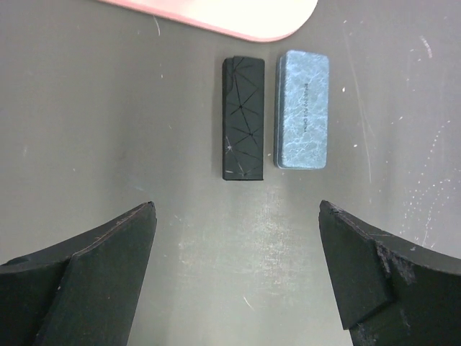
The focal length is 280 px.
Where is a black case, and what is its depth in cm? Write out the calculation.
Position in the image: (243, 117)
Edge pixels: (243, 56), (243, 180)
Size in pixels = 180 - 56 = 124 px
Actual size ≈ 16.2 cm
Distance = focal length · actual size / size in pixels = 280 · 16.2 / 124 = 36.6 cm
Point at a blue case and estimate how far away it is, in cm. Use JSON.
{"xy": [302, 109], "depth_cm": 38.4}
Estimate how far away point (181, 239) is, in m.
0.382
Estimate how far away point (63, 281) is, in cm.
7.2
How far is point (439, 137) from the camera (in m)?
0.478
